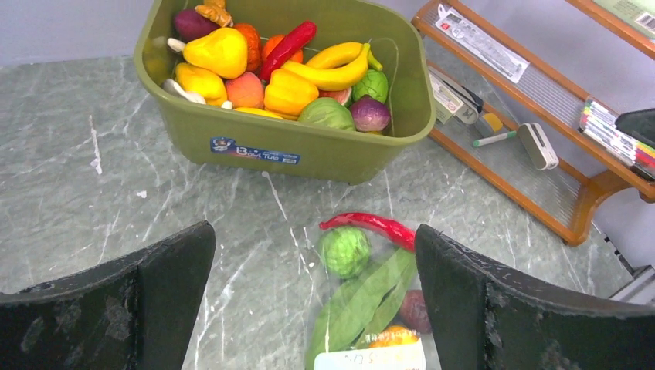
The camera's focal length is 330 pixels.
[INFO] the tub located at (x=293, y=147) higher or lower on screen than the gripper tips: higher
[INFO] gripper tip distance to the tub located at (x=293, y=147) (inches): 11.7
